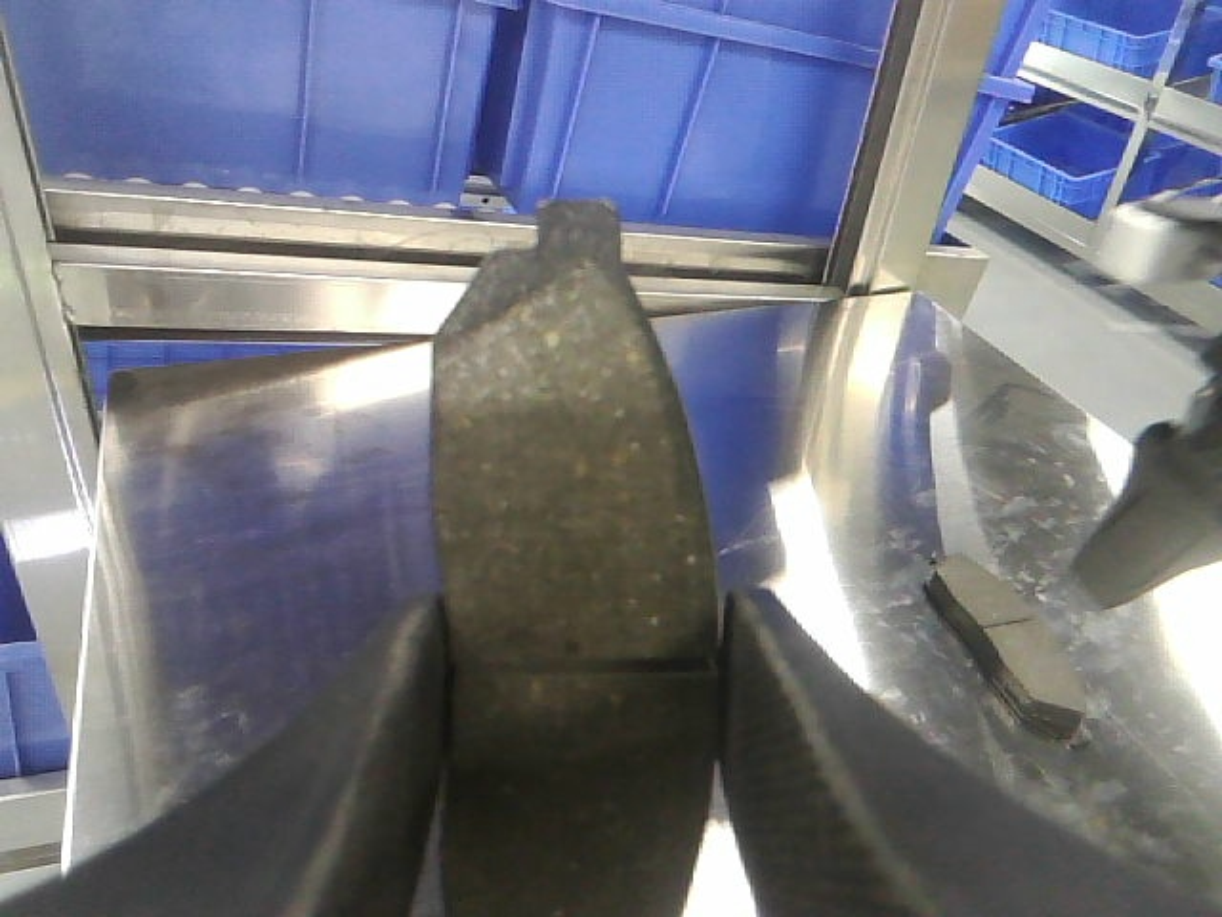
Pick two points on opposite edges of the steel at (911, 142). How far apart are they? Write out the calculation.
Real size ≈ 7.3 cm
Edge pixels: (866, 130), (954, 154)
Size in the image = √((954 - 866)² + (154 - 130)²) = 91 px
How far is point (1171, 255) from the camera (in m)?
0.333
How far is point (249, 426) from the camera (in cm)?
55.3
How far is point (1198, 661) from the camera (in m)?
0.463
